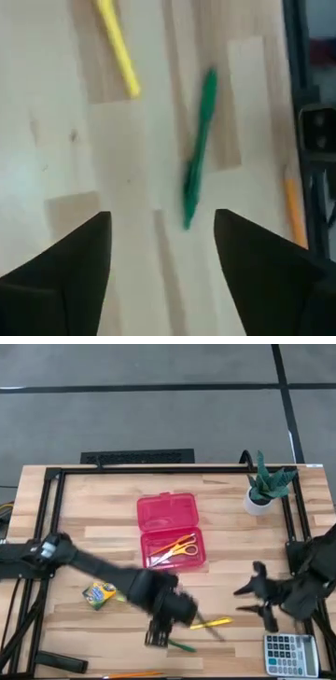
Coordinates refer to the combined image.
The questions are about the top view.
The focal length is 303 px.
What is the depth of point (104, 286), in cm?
9.2
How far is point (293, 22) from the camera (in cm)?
25.9
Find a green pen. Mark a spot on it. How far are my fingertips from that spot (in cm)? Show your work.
Where the fingertips would meet: at (161, 224), depth ≈ 11.0 cm
Green pen: at (199, 148), depth ≈ 25.7 cm
Forward = object depth − fingertip depth = 25.7 − 11.0 = 14.7 cm
Right of the fingertips ≈ 4.6 cm
Down from the fingertips ≈ -3.8 cm
Straight-line distance = √(forward² + right² + down²) = √(14.7² + 4.6² + (-3.8)²) = 15.9 cm
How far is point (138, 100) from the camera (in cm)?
25.6
